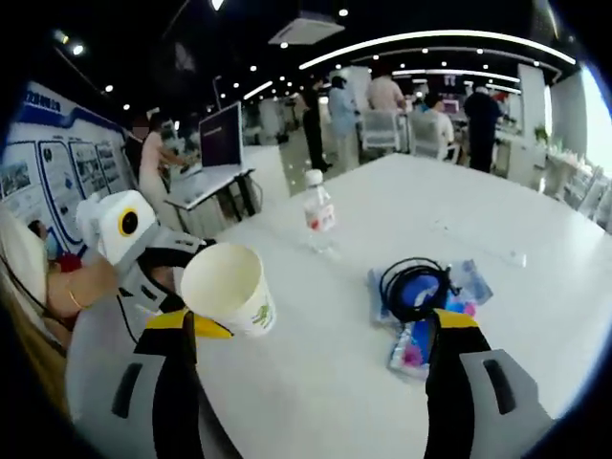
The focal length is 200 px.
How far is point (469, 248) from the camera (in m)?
0.343
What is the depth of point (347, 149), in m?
2.832
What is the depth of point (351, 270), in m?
0.379
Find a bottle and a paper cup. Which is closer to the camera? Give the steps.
Bottle: pixel (317, 205), depth ~ 37.5 cm
Paper cup: pixel (224, 287), depth ~ 13.9 cm
Compare the depths: 13.9 < 37.5
Closer to the camera: paper cup
